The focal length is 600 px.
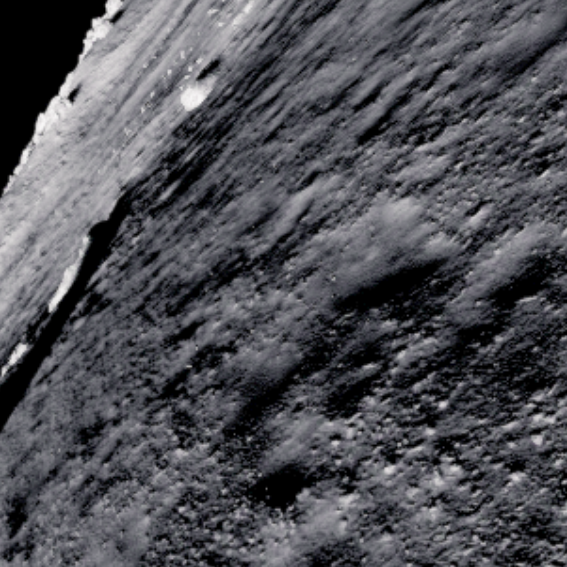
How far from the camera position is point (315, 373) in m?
5.42

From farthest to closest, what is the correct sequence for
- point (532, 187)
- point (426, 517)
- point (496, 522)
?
point (532, 187) → point (426, 517) → point (496, 522)

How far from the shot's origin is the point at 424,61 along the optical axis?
786 cm

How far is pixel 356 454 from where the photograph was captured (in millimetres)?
4342

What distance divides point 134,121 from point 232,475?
130ft

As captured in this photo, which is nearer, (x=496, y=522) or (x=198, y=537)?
(x=496, y=522)

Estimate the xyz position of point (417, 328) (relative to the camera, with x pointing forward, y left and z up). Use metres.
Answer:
(4.76, -1.00, -0.35)

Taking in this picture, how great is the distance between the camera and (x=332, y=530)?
405 centimetres

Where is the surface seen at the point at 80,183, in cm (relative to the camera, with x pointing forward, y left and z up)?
(4904, 1720, 839)

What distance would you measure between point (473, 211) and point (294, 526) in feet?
9.43

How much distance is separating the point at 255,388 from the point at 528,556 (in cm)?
340

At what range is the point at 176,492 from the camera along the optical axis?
5921 mm

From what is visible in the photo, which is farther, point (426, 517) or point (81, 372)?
point (81, 372)

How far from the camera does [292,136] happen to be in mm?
10460

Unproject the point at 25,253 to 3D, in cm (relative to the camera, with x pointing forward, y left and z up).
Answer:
(5517, 2471, 289)

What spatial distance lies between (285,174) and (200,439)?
189 inches

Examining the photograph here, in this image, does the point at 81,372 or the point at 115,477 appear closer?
the point at 115,477

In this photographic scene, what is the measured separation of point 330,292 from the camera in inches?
242

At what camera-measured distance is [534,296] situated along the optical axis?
4.07 meters

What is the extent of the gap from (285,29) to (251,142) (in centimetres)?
615

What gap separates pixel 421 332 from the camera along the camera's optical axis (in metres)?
4.70

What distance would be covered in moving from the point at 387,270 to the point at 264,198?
4.38 m

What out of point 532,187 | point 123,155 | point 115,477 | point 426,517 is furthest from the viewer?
point 123,155
